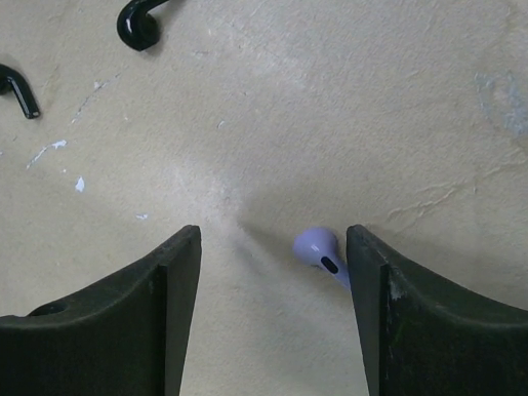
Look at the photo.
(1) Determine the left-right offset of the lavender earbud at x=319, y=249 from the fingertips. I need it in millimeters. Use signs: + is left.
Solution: -18
